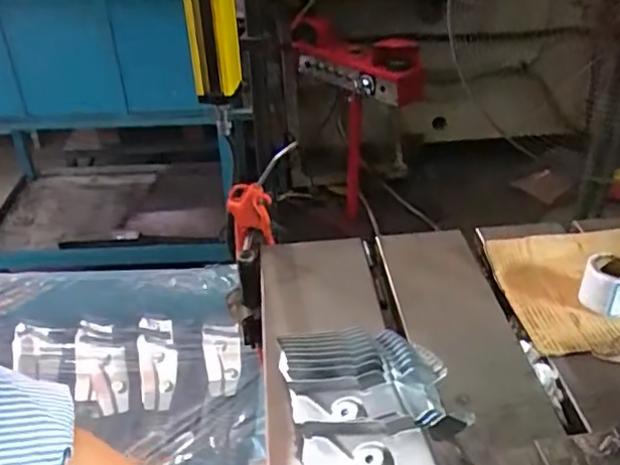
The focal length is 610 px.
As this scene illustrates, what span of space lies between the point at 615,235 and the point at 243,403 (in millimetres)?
878

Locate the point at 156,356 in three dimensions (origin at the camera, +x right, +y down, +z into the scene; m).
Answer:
(-0.412, 0.334, 1.634)

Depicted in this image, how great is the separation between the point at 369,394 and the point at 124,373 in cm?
110.6

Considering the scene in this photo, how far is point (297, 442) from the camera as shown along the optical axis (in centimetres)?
59.3

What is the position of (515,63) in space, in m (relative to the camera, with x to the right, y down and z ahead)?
(0.883, -0.723, 2.601)

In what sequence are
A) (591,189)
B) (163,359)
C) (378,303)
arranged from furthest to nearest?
(591,189)
(163,359)
(378,303)

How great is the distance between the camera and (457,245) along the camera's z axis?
86.6 cm

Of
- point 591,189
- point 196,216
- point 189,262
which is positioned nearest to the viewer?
point 591,189

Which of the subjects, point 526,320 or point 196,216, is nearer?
point 526,320

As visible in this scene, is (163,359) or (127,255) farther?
(127,255)

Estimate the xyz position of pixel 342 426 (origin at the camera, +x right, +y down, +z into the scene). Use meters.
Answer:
(0.029, 0.171, 0.536)

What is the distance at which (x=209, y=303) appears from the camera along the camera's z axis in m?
1.746

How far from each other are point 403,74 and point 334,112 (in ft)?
1.955

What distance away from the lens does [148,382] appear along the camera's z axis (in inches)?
63.84

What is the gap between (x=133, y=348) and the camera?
165.9cm

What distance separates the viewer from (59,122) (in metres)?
2.121

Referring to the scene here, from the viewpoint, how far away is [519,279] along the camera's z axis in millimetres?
800

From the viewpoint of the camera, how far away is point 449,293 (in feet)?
2.679

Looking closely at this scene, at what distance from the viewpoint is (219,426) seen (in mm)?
1353

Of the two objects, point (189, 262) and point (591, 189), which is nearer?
point (591, 189)

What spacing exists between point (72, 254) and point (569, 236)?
78.87 inches

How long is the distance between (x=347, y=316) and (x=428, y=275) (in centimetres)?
12.9

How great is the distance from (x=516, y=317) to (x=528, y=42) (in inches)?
89.91
